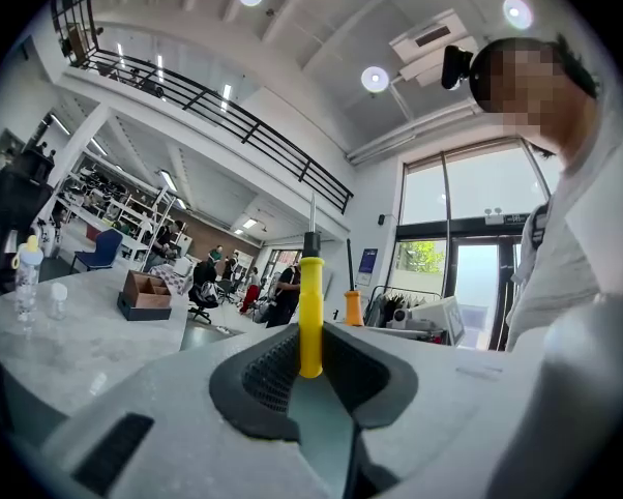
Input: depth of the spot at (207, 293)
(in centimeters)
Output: 261.8 cm
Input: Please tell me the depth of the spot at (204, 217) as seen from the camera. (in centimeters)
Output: 552.3 cm
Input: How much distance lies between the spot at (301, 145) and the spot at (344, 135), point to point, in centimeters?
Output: 136.8 cm
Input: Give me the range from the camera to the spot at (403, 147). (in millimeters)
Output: 3034 mm
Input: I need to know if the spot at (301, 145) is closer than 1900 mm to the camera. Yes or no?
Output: no
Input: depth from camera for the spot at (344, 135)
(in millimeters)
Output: 3645 mm
